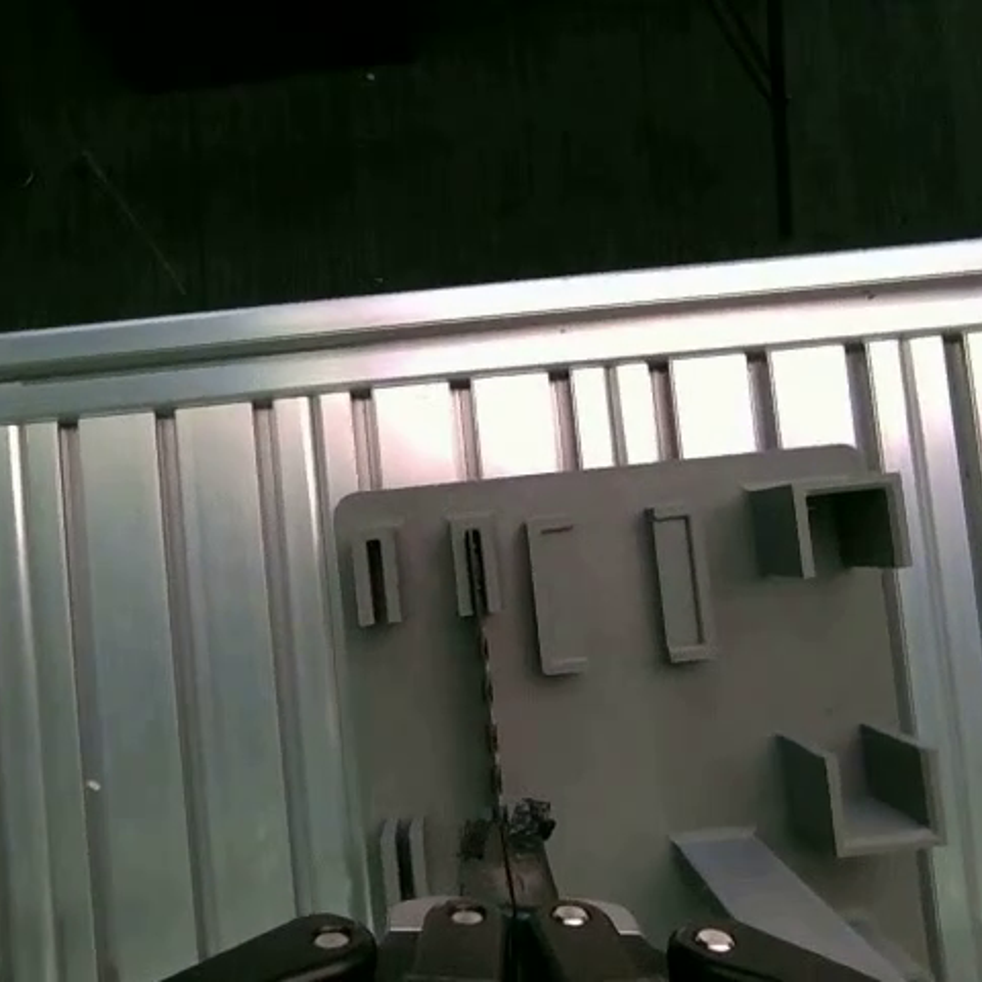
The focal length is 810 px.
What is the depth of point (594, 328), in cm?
32.6
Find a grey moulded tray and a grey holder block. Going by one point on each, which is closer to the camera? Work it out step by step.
Grey moulded tray: at (696, 663), depth ≈ 31.1 cm
Grey holder block: at (841, 823), depth ≈ 27.0 cm
Depths: 27.0 < 31.1
Answer: grey holder block
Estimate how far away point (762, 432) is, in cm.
32.3
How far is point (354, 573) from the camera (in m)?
0.292
